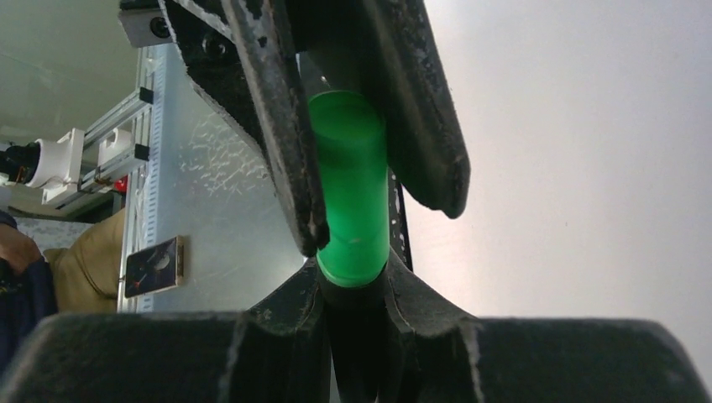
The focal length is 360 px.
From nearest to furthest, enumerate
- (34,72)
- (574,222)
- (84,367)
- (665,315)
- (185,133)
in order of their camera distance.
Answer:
1. (84,367)
2. (665,315)
3. (574,222)
4. (185,133)
5. (34,72)

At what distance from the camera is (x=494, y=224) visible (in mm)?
308

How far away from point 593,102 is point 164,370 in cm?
33.6

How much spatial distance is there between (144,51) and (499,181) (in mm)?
808

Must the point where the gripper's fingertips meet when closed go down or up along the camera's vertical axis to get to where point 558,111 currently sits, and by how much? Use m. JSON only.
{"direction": "up", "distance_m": 0.091}

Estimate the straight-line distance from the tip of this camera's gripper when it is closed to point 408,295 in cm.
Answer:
6.5

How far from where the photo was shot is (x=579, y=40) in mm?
297

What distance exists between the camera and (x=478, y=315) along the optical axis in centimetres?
30.2

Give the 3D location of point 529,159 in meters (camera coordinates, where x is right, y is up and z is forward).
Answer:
(0.143, 0.036, 0.302)

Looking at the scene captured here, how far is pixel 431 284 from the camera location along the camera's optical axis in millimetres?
330

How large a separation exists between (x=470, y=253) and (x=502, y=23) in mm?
216

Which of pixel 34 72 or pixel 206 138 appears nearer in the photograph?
pixel 206 138

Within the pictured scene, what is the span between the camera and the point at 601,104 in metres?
0.279

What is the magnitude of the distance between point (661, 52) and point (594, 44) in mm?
45

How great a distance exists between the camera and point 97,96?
63.13 inches

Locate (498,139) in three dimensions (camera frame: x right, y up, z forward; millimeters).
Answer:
(123, 55, 320)

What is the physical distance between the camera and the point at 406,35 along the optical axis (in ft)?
0.221

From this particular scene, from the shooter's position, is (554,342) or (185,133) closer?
(554,342)

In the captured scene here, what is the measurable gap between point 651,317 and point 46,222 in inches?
79.32

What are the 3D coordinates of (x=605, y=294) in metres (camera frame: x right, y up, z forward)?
(0.176, -0.066, 0.256)

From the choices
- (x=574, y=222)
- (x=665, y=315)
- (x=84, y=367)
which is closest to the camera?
(x=84, y=367)

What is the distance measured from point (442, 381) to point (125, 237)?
0.776 meters

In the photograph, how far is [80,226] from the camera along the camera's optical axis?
1.622m

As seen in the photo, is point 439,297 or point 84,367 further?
point 439,297

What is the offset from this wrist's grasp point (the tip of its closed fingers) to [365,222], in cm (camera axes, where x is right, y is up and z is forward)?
(0.3, 1.2, -6.6)

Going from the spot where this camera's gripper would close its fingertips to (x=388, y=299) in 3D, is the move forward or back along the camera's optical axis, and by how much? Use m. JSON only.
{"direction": "back", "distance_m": 0.064}

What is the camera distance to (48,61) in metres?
1.414
